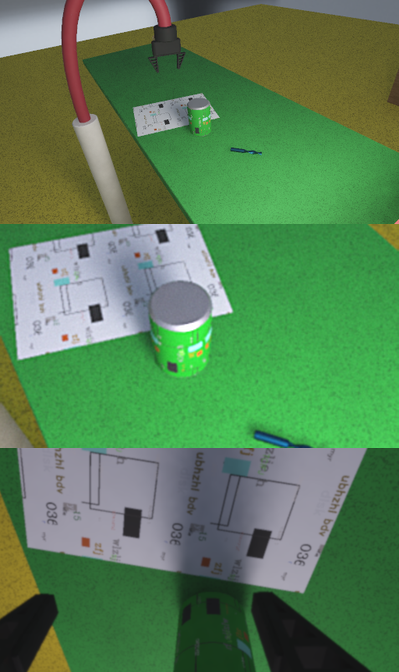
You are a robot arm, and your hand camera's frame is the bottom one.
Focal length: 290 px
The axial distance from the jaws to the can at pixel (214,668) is 73 mm.
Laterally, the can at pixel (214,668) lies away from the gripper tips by 38 mm right.
